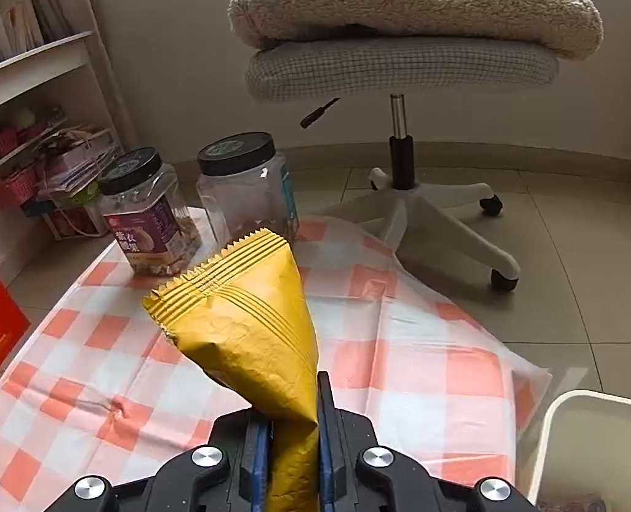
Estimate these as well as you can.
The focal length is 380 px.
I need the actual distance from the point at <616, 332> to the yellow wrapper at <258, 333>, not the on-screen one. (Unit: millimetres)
852 millimetres
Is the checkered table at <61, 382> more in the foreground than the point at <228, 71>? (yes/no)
yes
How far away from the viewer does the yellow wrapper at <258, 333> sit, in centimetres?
9.0 centimetres
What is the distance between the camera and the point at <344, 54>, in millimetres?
438 millimetres
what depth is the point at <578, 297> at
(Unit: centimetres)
70.7 centimetres
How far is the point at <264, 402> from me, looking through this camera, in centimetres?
8.5 centimetres
